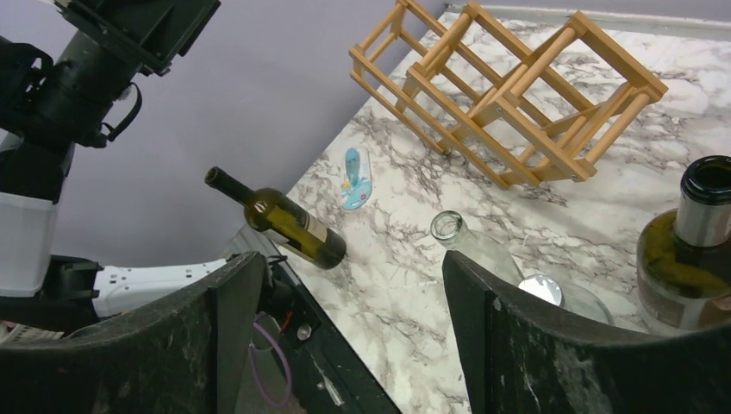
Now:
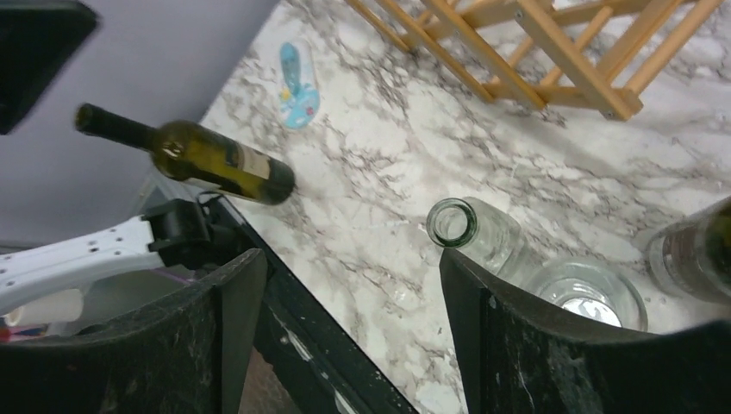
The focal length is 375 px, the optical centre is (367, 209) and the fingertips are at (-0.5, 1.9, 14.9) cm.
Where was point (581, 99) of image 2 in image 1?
[557, 170]
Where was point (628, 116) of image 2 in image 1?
[586, 177]
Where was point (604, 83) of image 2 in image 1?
[567, 156]
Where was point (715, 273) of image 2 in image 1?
[666, 290]
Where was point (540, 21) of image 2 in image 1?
[517, 117]
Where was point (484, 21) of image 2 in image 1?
[486, 121]
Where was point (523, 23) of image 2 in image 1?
[508, 120]
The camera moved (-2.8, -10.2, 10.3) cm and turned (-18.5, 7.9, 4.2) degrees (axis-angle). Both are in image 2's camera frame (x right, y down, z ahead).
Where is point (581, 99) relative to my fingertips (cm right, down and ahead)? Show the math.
In image 1: (557, 170)
Lens distortion: small
With the camera's turn undone = (557, 170) rotated by (18.5, -7.9, -4.2) degrees = (502, 32)
Shift in x = 502 - 581 = -79 px
Pixels from centre = 502 - 367 = 135 px
Depth = (focal length × move right - pixels from centre × move ahead) / shift = (375 × (-2.8) - 135 × 10.3) / (-79) = (-1050 - 1390.5) / (-79) = -2440.5 / (-79) = 30.9 cm
Right of the camera ≈ 17.8 cm
Down from the camera ≈ -9.1 cm
From the fingertips = (right, down, depth) - fingertips = (17.8, -9.1, 30.9) - (-0.5, 1.9, 14.9) = (18.3, -11.0, 16.0) cm
If I closed now, would that point be between the fingertips? no
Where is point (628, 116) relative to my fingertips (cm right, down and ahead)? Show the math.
In image 1: (586, 177)
Lens distortion: small
With the camera's turn undone = (586, 177) rotated by (18.5, -7.9, -4.2) degrees = (529, 39)
Shift in x = 529 - 628 = -99 px
Pixels from centre = 529 - 367 = 162 px
Depth = (focal length × move right - pixels from centre × move ahead) / shift = (375 × (-2.8) - 162 × 10.3) / (-99) = (-1050 - 1668.6) / (-99) = -2718.6 / (-99) = 27.5 cm
Right of the camera ≈ 19.4 cm
Down from the camera ≈ -6.9 cm
From the fingertips = (right, down, depth) - fingertips = (19.4, -6.9, 27.5) - (-0.5, 1.9, 14.9) = (19.9, -8.8, 12.6) cm
If I closed now, would that point be between the fingertips? no
